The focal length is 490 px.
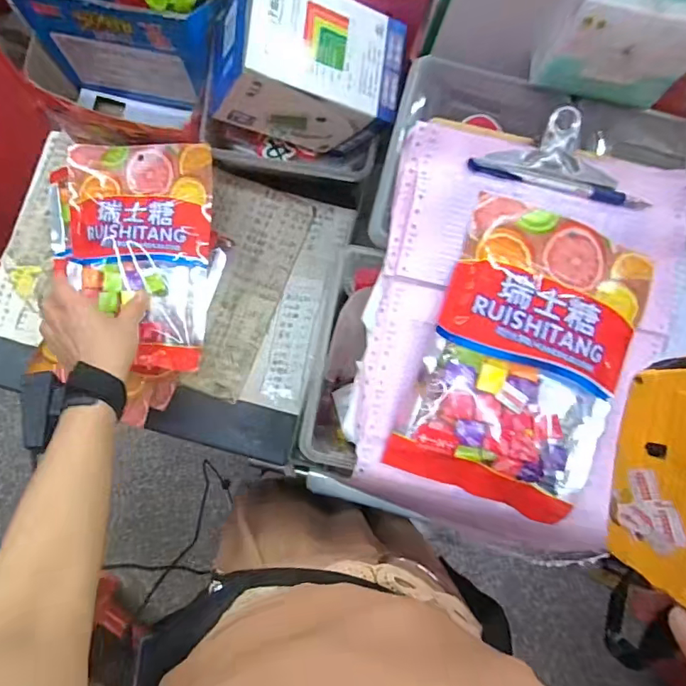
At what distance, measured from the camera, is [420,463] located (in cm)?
41.1

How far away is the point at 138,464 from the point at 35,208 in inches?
30.90

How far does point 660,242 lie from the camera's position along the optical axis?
45.7 cm

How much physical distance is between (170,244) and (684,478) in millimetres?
490

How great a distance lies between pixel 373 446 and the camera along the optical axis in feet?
1.361

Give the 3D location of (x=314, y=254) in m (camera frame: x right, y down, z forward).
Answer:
(-0.040, -0.115, 0.641)

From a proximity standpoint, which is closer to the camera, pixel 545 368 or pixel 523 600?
pixel 545 368

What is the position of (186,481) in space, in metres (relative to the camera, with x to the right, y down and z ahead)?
(-0.394, 0.345, 1.187)

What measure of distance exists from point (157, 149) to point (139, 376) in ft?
0.845

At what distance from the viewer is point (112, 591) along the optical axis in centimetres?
110.4

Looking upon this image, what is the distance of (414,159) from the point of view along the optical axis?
0.434m

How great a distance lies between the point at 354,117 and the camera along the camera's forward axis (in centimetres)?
48.5

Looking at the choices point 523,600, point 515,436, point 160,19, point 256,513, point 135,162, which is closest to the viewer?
point 515,436

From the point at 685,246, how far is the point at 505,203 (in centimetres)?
16.9

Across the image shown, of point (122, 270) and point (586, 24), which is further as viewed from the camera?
point (122, 270)

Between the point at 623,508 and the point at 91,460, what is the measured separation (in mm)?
374

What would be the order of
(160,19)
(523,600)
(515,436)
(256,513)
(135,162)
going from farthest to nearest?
(523,600) > (256,513) > (135,162) > (160,19) > (515,436)

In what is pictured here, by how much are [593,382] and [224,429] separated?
400 mm

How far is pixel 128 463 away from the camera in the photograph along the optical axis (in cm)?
119.6

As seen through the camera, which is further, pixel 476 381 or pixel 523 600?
pixel 523 600

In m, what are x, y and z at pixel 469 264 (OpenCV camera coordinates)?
(0.105, -0.066, 0.427)

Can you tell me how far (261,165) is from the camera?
57.0cm

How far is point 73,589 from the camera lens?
0.309 m
